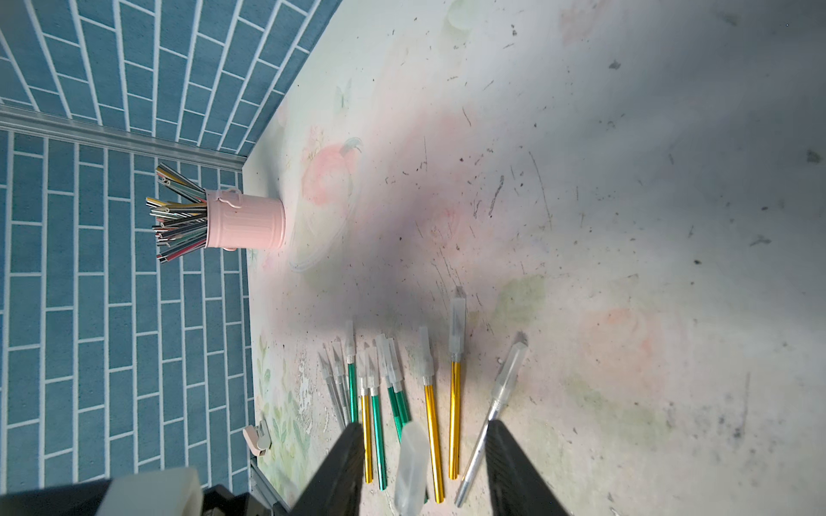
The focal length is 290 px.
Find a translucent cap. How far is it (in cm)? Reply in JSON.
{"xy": [506, 380], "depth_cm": 21.1}
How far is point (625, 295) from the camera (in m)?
0.16
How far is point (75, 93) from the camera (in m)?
0.52
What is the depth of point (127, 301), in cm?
62.4
